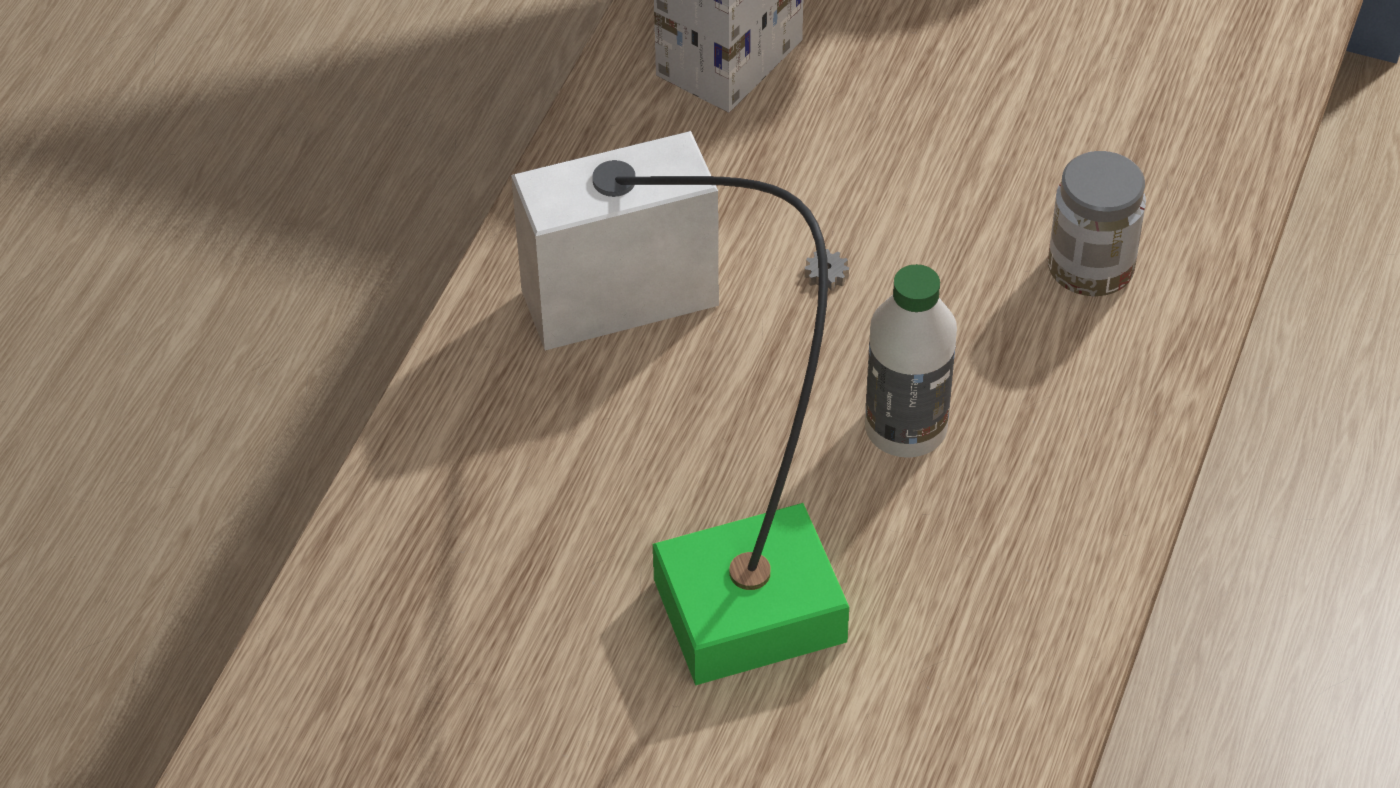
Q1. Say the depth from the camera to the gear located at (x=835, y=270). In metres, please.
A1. The depth is 2.04 m.

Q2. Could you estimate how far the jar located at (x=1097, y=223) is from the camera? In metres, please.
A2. 1.97 m or so.

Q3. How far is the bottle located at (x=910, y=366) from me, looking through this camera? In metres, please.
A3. I'd estimate 1.86 m.

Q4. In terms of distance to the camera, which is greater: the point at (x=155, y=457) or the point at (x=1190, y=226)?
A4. The point at (x=155, y=457) is more distant.

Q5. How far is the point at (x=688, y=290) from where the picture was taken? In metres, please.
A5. That's 2.00 m.

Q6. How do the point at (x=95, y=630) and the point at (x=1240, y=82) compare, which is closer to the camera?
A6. The point at (x=1240, y=82) is closer to the camera.

